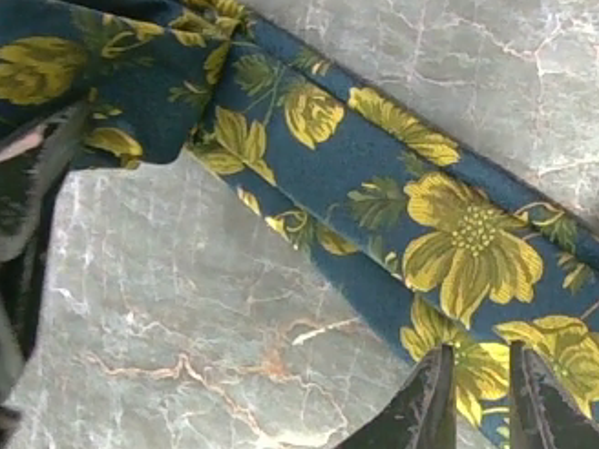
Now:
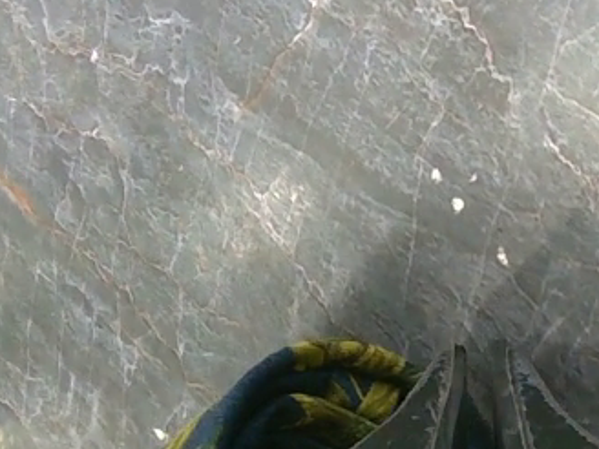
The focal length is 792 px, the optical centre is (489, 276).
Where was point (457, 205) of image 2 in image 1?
out of view
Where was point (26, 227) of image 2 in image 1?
hidden
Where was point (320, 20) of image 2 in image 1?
out of view
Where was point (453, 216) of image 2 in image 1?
out of view
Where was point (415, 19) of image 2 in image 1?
out of view
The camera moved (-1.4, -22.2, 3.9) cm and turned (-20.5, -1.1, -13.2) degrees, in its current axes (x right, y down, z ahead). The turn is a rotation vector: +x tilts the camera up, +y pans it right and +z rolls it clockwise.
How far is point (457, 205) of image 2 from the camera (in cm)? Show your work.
Same point in image 1: out of view, so can't triangulate
Estimated depth ≈ 15.3 cm
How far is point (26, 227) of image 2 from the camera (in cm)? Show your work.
Same point in image 1: hidden, so can't triangulate
Estimated depth ≈ 24.7 cm
